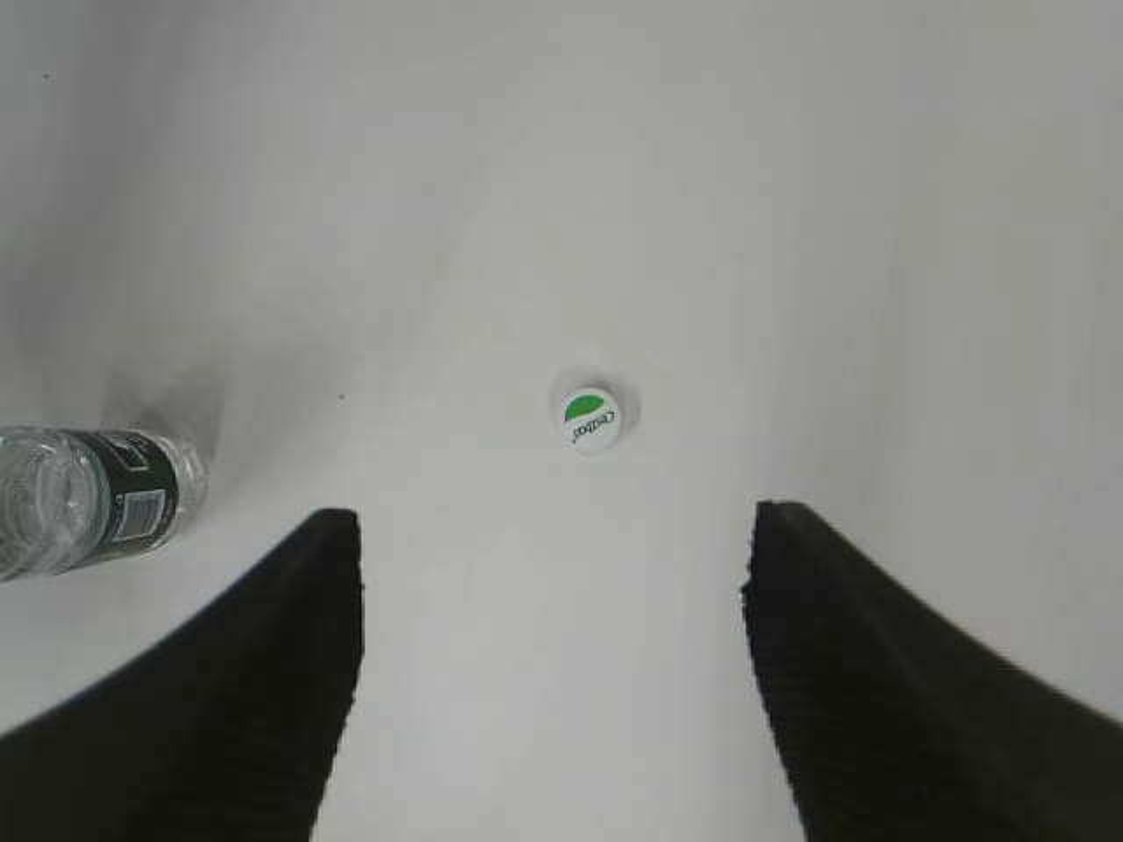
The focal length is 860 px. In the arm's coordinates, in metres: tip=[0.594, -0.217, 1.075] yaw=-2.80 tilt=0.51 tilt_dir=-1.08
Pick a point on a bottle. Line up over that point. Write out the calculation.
Bottle: pixel (88, 495)
Spot straight below the gripper: (596, 486)
Gap right in the image: about -0.195 m
Gap up in the image: about 0.000 m
Image right, in the arm's axes = (cos(yaw), sin(yaw)) = (cos(-2.80), sin(-2.80)) = (-0.942, -0.335)
Image up, in the arm's axes = (-sin(yaw), cos(yaw)) = (0.335, -0.942)
Move = gap right * image right + gap up * image up = -0.195 * (-0.942, -0.335) + 0.000 * (0.335, -0.942) = (0.184, 0.065) m
New position = tip + move = (0.594, -0.217) + (0.184, 0.065) = (0.778, -0.152) m
Length of the move = sqrt(0.184^2 + 0.065^2) = 0.195 m
Lined up already (within 0.02 m)? 0.195 >= 0.02, so no
